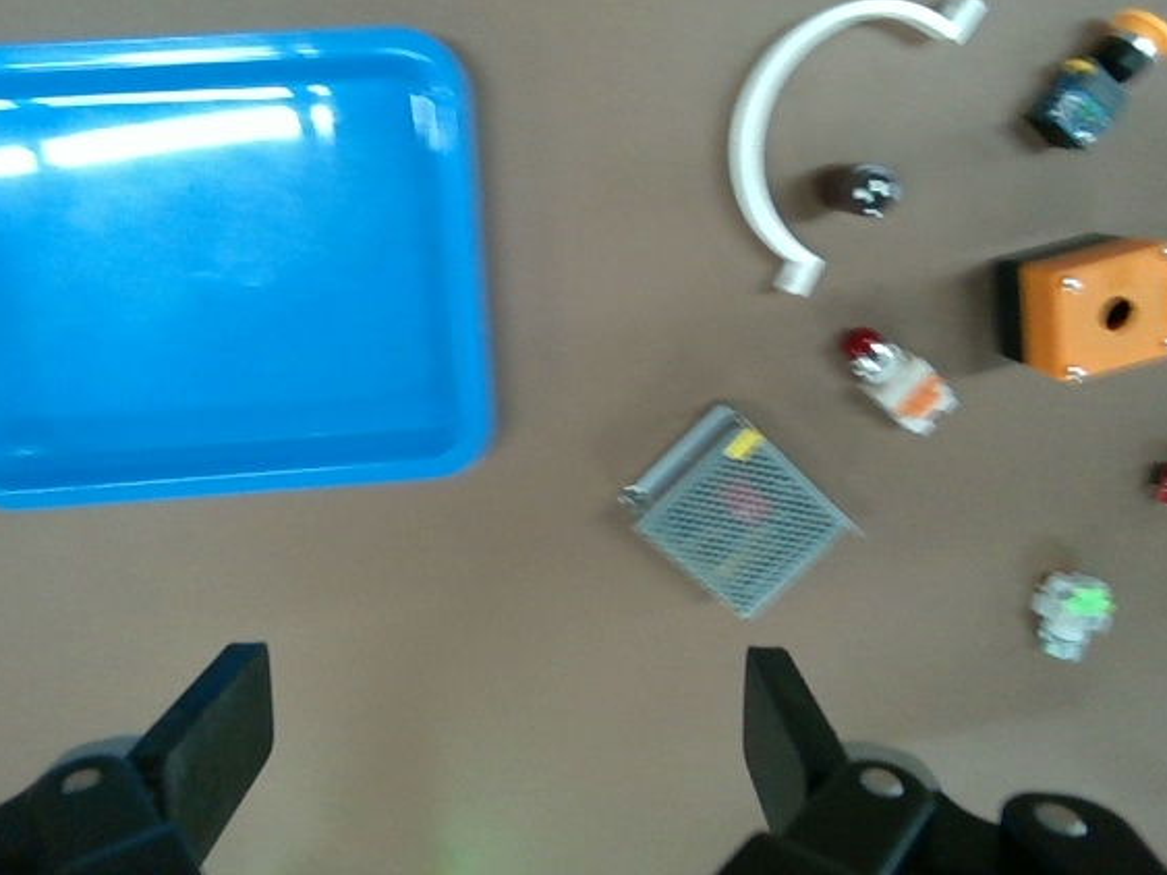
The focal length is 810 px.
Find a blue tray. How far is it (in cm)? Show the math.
Location: (185, 262)
Endpoints: (171, 41), (201, 494)
Size in pixels = √((201 - 171)² + (494 - 41)²) = 454 px
True size ≈ 26.2 cm
Distance = focal length × true size / size in pixels = 810 × 26.2 / 454 = 46.7 cm
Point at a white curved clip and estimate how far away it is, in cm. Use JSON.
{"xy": [958, 15], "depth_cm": 46.2}
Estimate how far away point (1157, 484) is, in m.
0.603
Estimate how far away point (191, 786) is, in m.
0.119
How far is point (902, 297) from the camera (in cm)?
53.8
